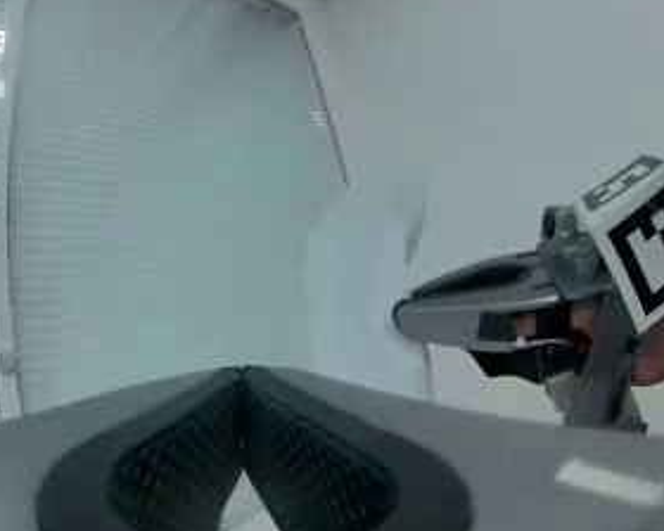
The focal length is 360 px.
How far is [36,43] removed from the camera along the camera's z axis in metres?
0.467

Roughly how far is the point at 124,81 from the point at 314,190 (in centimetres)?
65.6

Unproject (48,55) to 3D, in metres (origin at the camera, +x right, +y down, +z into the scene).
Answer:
(-0.557, -0.411, 0.489)

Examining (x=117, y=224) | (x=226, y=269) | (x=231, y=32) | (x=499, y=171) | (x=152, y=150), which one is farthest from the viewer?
(x=499, y=171)

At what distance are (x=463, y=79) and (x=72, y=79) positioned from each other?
1.218 meters

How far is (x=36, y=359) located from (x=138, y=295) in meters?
0.217

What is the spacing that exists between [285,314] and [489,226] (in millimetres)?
710

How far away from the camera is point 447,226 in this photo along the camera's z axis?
122.7 centimetres

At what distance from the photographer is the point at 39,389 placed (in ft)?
1.467

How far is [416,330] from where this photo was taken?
24.2 centimetres

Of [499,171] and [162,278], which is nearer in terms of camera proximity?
[162,278]

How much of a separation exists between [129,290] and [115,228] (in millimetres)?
122

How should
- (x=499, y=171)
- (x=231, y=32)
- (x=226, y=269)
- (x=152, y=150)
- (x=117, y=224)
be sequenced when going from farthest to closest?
1. (x=499, y=171)
2. (x=231, y=32)
3. (x=226, y=269)
4. (x=152, y=150)
5. (x=117, y=224)

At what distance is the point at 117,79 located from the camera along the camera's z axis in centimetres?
61.9

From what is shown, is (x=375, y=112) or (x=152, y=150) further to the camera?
(x=375, y=112)

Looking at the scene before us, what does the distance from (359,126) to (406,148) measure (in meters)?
0.233

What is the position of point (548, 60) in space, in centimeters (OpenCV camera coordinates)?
(74.2, -62.7, 100.6)

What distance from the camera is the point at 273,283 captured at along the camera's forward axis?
912mm

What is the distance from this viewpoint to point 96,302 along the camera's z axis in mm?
545

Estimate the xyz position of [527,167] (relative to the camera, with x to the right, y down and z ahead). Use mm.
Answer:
(629, -288, 1079)

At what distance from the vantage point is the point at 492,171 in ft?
3.737

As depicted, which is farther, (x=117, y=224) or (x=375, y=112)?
(x=375, y=112)

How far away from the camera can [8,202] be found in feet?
1.414
